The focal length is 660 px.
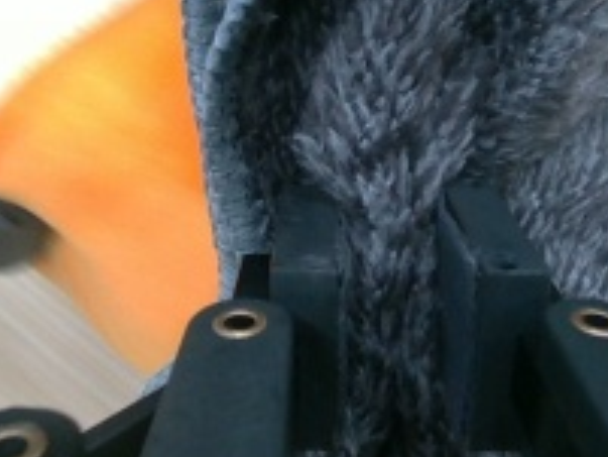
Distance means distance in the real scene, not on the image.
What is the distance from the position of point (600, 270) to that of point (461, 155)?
36mm

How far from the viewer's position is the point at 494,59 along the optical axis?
0.090m

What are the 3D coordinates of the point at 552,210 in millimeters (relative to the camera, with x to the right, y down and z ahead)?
(40, -3, 105)

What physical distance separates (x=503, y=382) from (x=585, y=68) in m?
0.045

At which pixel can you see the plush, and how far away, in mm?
[107, 143], 137 mm

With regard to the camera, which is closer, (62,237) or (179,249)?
(179,249)

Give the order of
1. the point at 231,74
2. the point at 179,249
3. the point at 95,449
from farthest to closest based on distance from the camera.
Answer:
the point at 179,249 > the point at 231,74 > the point at 95,449

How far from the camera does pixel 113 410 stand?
8.31 inches

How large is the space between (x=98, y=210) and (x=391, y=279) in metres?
0.075

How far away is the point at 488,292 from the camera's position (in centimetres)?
7.5

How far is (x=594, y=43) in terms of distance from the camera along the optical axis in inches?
3.43

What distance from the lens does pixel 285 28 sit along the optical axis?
88mm

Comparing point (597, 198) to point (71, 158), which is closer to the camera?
point (597, 198)

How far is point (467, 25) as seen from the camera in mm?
88

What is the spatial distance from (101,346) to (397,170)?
0.160m

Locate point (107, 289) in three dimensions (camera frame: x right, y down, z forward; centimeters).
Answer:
(-4.0, 1.2, 13.6)

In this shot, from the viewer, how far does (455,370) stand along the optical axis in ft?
0.279

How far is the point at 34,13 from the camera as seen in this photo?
297 mm

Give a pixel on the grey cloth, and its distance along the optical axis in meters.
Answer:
(488, 7), 0.087 meters
